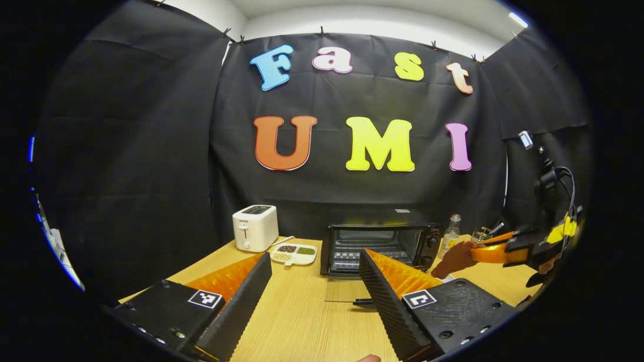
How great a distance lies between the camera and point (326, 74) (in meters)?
0.865

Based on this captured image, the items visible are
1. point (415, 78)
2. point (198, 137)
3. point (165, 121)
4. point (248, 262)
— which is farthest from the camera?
point (415, 78)

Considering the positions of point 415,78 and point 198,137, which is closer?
point 198,137

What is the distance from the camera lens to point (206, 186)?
816 millimetres

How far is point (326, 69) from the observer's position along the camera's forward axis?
2.842 ft

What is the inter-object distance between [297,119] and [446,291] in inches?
36.52

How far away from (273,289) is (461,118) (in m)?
1.236

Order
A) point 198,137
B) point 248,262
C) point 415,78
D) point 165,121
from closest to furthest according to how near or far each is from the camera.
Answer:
point 248,262, point 165,121, point 198,137, point 415,78

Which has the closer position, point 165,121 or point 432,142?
point 165,121

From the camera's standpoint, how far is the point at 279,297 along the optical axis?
0.386m

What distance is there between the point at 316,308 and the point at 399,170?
76.1cm

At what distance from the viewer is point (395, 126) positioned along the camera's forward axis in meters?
0.870

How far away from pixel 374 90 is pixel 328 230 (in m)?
0.845

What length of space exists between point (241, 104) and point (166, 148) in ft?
1.579

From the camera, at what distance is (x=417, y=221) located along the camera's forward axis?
19.13 inches

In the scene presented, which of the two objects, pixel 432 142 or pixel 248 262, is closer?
pixel 248 262

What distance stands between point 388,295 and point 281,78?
1093 millimetres

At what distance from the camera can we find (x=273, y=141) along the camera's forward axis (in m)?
0.885

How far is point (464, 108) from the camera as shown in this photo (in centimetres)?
78.4

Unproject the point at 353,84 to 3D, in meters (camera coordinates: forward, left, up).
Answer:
(0.876, -0.174, 0.587)

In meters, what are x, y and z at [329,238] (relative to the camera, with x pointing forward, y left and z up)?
(0.483, -0.021, -0.175)

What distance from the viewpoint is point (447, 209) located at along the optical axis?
2.704 ft

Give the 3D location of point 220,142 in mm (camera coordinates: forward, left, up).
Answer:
(859, 526, 219)
